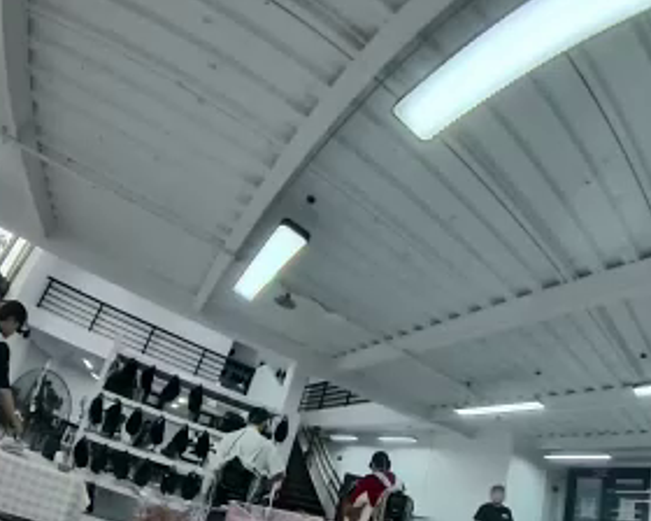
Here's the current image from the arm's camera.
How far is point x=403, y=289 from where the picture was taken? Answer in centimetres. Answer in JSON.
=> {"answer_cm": 293.4}
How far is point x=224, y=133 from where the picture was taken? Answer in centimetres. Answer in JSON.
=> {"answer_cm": 223.6}
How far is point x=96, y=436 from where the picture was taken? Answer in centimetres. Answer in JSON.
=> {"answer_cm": 275.0}
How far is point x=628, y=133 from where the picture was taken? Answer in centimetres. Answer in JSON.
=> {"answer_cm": 132.4}
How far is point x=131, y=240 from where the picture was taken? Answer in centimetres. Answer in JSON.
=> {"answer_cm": 359.7}
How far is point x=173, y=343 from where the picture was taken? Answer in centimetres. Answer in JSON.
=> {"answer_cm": 893.7}
